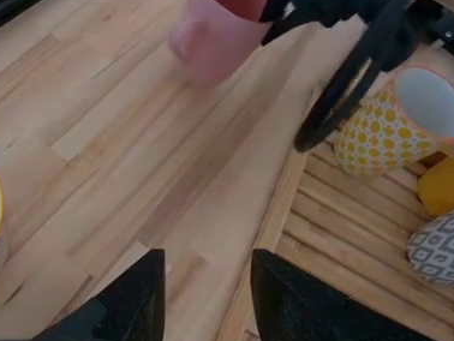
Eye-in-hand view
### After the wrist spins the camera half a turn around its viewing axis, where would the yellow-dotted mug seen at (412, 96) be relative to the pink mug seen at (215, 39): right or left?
Left.

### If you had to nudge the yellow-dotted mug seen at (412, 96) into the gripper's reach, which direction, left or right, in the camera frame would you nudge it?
Left.

